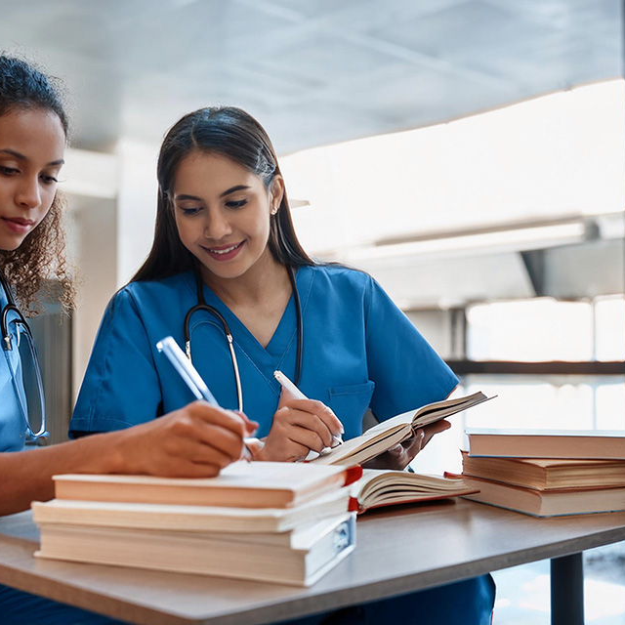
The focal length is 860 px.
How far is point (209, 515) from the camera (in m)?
0.68
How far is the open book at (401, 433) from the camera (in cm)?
103.3
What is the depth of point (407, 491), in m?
1.01
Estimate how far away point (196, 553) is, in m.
0.67
